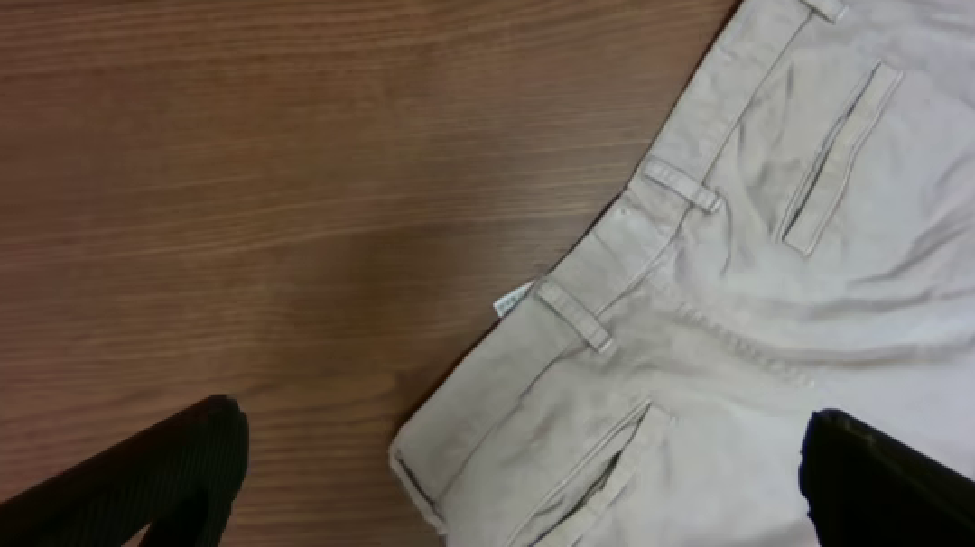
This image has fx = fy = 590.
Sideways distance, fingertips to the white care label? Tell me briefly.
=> Probably 1.2 centimeters left.
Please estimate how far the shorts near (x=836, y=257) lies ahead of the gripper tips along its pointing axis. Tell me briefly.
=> 25.2 centimeters in the pointing direction.
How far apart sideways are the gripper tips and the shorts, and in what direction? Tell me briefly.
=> Estimate: 19.6 centimeters right.
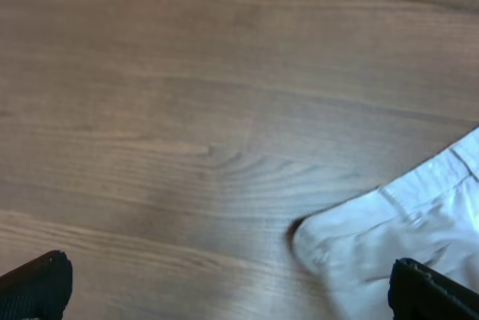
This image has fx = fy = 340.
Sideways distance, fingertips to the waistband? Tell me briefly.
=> Probably 28.2 centimeters right.
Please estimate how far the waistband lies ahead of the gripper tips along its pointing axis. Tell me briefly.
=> 29.6 centimeters in the pointing direction.
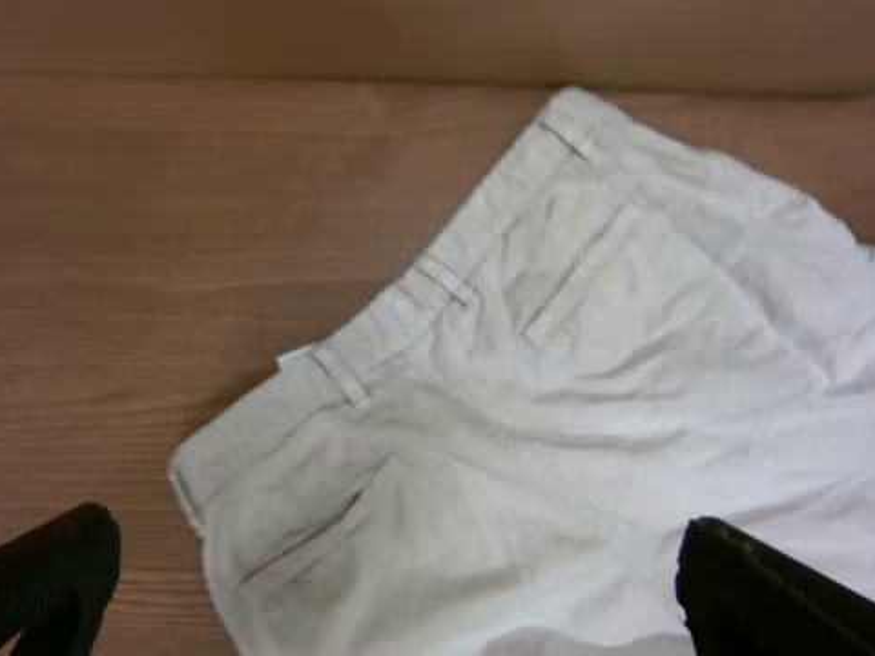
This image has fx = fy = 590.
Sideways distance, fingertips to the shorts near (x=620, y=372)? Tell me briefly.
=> Probably 16.2 centimeters right.
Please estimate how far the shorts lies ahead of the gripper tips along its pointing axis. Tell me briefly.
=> 30.9 centimeters in the pointing direction.
